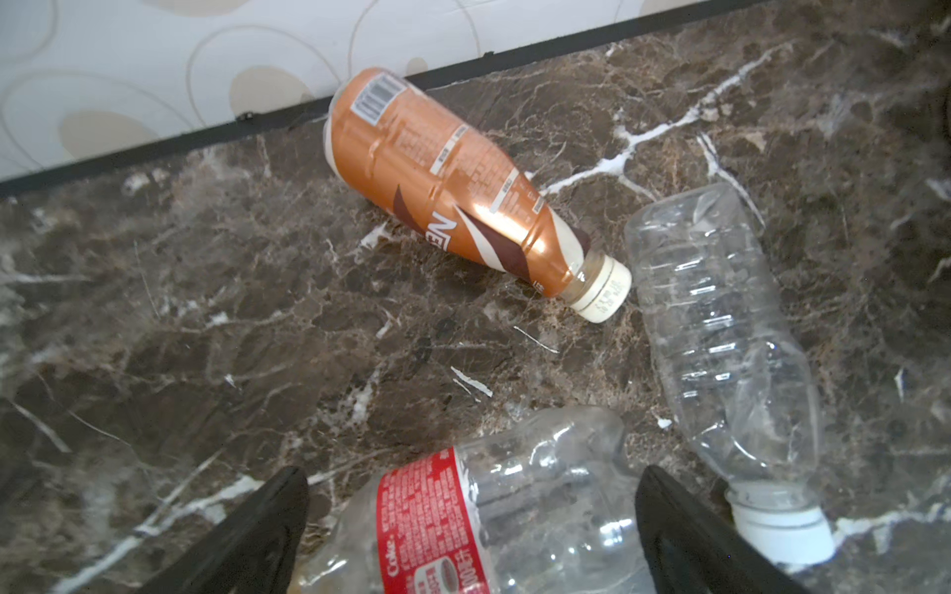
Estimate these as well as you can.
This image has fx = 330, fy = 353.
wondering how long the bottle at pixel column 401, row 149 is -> About 16.4 cm.
